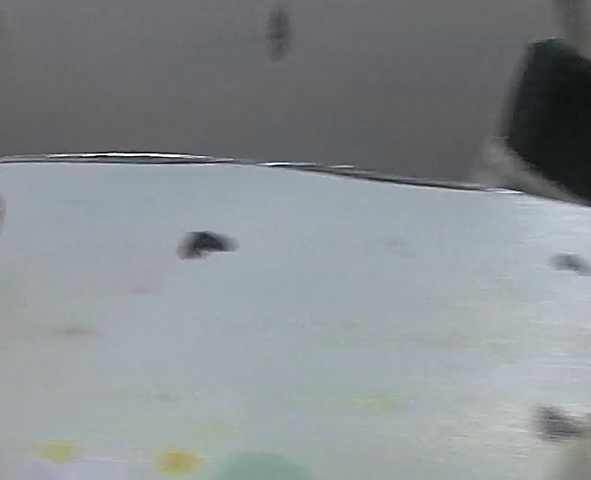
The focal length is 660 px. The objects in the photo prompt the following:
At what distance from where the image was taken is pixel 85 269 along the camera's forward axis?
362 millimetres

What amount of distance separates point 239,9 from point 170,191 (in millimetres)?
657

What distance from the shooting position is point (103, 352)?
30.8cm

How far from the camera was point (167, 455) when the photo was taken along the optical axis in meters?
0.26

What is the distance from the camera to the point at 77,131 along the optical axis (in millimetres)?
1089

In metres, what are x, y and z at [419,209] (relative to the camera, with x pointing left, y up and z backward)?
(-0.089, 0.024, -0.472)

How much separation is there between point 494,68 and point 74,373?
3.177 ft

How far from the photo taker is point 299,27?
103.1cm

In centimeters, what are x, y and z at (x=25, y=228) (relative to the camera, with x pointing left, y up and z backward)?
(16.8, 1.3, -39.1)

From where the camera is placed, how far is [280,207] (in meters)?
0.45

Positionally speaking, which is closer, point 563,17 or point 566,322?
point 566,322

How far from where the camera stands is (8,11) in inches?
38.07

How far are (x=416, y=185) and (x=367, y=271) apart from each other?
0.14m

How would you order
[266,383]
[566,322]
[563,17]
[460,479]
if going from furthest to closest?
[563,17]
[566,322]
[266,383]
[460,479]

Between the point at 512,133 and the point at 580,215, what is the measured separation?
0.21 metres

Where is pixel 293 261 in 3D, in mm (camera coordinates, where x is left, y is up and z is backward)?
(1, -13, -392)

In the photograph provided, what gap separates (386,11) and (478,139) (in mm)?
285

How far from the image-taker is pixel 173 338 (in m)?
0.32

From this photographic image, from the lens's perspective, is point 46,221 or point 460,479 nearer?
point 460,479

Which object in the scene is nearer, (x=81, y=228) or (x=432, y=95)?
(x=81, y=228)

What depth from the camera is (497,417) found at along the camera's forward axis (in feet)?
1.00

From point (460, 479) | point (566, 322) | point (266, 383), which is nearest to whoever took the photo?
point (460, 479)

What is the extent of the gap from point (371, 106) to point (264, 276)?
0.78 m
